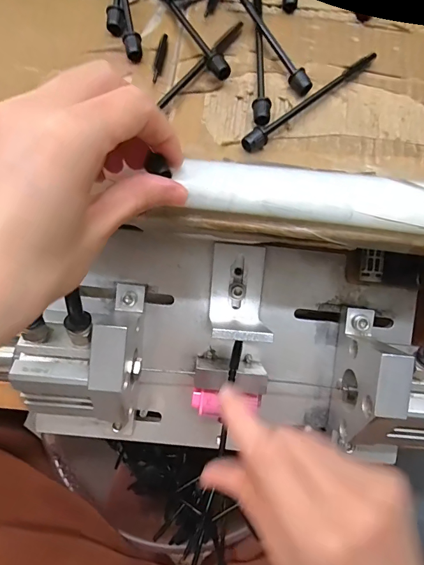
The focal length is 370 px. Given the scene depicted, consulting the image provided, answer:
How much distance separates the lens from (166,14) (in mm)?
227

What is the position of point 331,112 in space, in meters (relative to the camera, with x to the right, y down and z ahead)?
(0.070, -0.099, 0.212)

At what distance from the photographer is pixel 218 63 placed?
202 mm

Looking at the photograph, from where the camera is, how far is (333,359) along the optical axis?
0.282 meters

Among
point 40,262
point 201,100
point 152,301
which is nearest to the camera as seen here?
point 40,262

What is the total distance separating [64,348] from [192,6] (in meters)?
0.226

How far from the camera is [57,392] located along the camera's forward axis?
23.1cm

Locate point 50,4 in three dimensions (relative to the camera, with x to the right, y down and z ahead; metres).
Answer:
(-0.105, -0.180, 0.233)

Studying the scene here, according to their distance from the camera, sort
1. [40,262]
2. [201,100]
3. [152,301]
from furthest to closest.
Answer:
[152,301] → [201,100] → [40,262]

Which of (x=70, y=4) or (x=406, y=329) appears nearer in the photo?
(x=70, y=4)

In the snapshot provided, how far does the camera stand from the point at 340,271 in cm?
27.7

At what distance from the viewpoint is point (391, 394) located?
0.706 ft

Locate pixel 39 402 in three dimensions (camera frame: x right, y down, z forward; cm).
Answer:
(-11.0, 7.6, 23.4)

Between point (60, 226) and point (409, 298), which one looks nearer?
point (60, 226)

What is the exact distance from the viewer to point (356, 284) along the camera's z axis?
0.277 metres

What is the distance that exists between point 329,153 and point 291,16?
0.099 m

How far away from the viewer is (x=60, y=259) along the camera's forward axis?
133mm

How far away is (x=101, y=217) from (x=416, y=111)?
0.623 ft

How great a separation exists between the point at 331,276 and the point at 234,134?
0.430ft

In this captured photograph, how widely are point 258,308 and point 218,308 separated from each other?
1.20 inches

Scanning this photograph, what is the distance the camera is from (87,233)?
144 millimetres

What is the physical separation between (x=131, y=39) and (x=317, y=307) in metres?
0.215
